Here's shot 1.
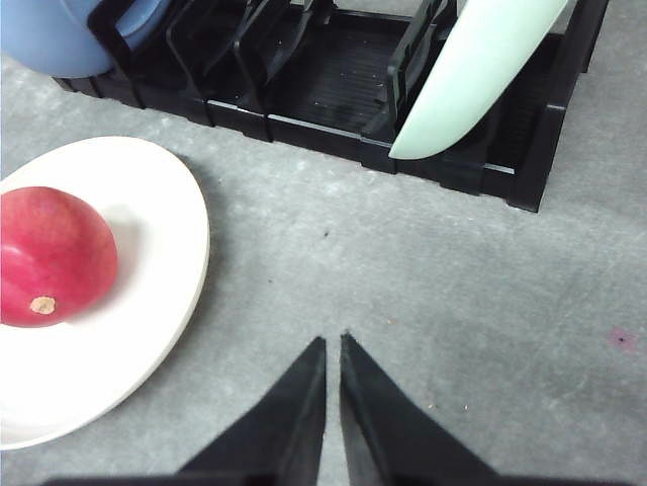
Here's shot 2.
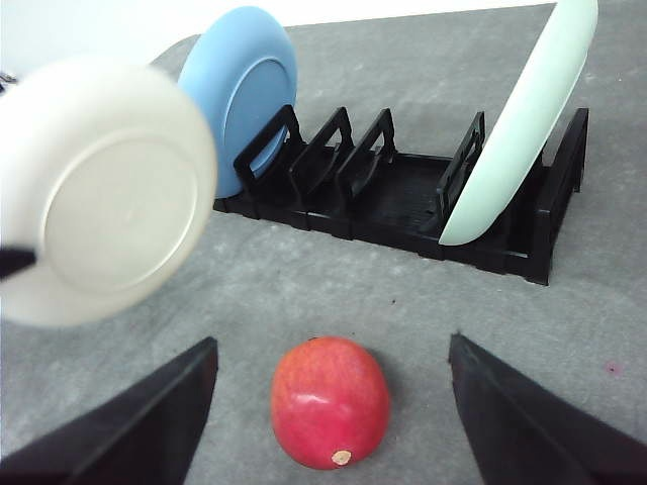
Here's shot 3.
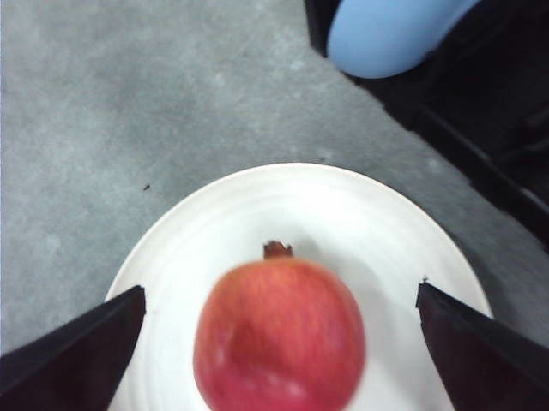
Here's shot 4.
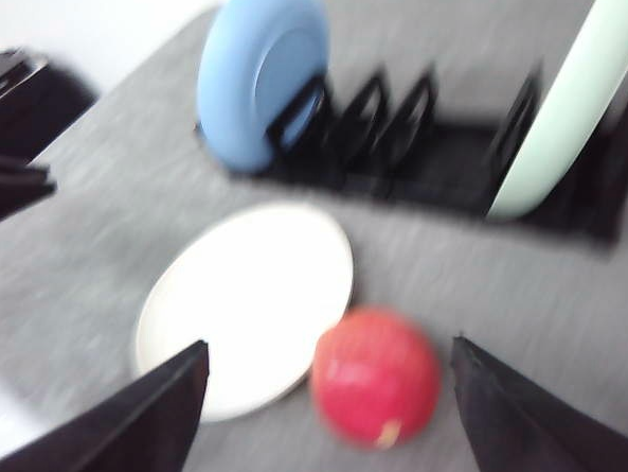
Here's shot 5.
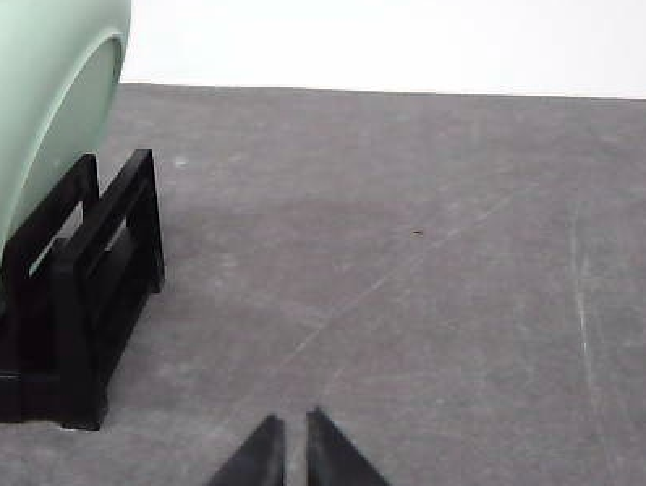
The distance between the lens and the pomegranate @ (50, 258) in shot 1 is 235 mm.
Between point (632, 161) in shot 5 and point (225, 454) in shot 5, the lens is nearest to point (225, 454) in shot 5.
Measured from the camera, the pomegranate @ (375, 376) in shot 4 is 260 mm away.
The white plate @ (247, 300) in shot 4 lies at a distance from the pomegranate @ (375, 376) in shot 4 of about 192 mm.
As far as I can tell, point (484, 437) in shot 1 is 203 mm from the camera.
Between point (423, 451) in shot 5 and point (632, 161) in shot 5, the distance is 361 mm.
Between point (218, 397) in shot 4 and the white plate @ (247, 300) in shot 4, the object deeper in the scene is the white plate @ (247, 300) in shot 4.
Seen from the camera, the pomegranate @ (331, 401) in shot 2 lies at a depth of 265 mm.
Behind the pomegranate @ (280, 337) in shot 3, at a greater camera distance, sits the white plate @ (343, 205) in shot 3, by 85 mm.
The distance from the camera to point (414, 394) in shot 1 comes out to 218 mm.
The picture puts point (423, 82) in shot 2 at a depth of 583 mm.
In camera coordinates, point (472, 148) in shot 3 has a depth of 206 mm.
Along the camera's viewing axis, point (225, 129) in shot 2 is 421 mm out.
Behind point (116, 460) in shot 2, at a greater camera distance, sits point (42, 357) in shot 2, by 386 mm.
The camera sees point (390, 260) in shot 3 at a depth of 217 mm.
